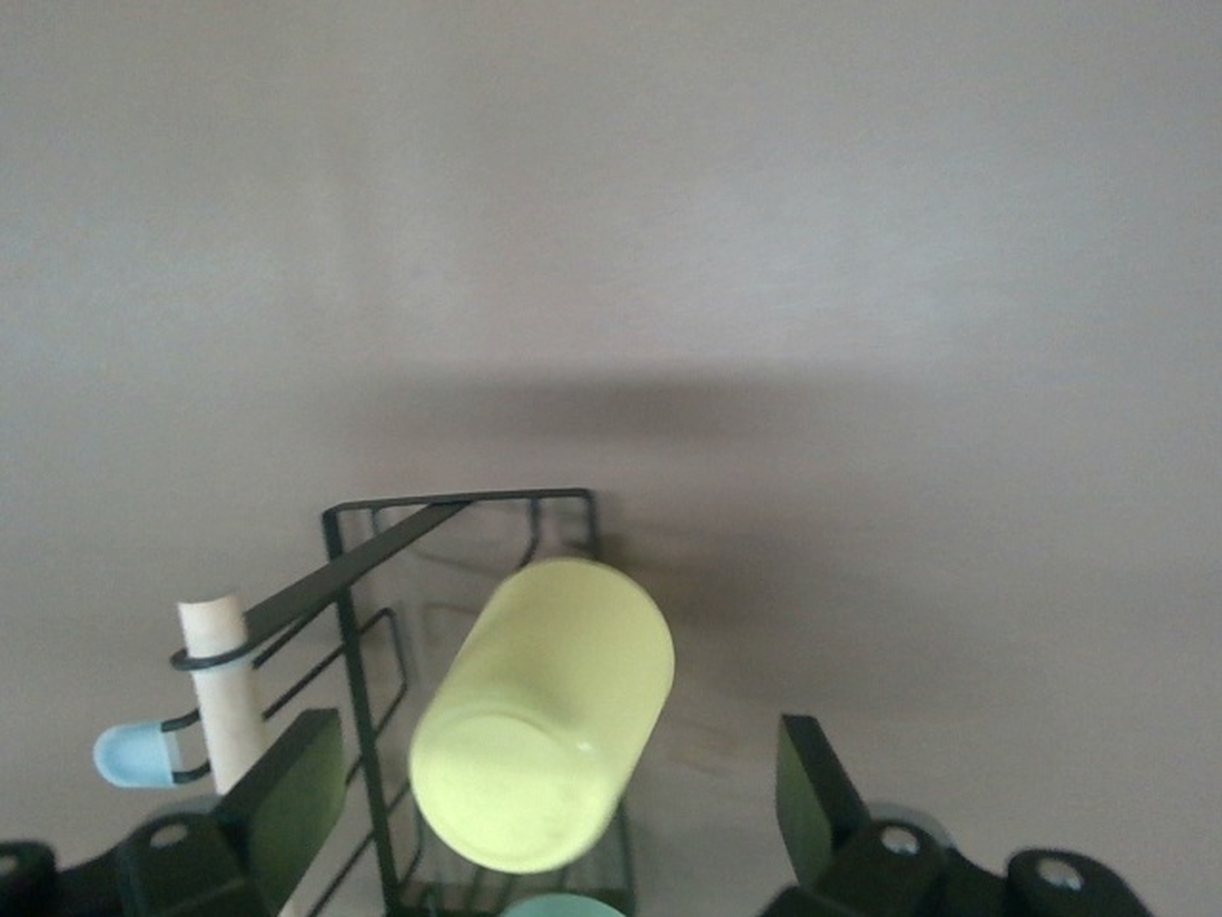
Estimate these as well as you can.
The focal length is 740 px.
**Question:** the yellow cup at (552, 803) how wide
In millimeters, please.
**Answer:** roughly 61 mm

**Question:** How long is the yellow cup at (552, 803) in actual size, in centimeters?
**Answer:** roughly 10.4 cm

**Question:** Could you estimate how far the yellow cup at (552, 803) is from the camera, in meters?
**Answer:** roughly 0.197 m

